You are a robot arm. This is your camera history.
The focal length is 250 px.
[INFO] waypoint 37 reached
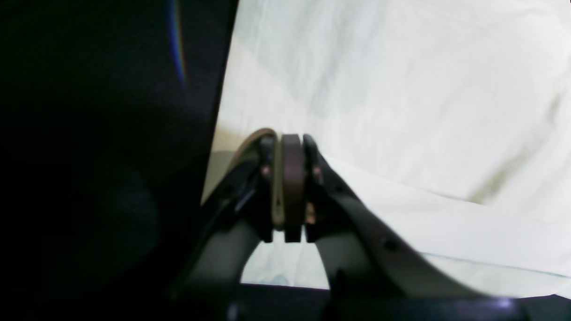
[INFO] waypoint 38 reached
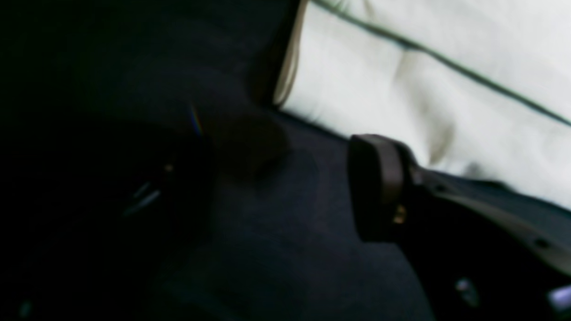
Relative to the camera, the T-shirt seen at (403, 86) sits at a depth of 152 mm.
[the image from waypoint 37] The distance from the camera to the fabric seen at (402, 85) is 205 mm.
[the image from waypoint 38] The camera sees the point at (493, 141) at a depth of 163 mm.
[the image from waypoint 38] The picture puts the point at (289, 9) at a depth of 140 mm.
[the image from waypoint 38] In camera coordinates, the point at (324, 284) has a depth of 137 mm.
